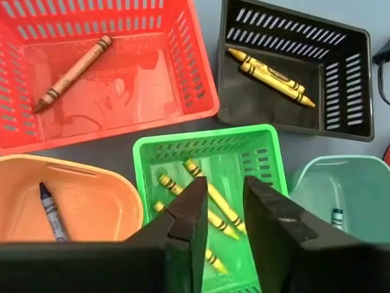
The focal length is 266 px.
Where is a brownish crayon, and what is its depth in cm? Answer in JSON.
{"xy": [73, 74], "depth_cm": 22.1}
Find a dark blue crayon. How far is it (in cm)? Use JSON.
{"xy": [50, 213], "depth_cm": 20.3}
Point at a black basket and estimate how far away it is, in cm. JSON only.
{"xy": [296, 65], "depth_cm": 29.2}
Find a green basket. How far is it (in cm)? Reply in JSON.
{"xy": [210, 154], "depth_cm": 24.9}
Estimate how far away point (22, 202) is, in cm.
20.2
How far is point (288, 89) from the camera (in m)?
0.28
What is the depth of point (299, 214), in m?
0.07
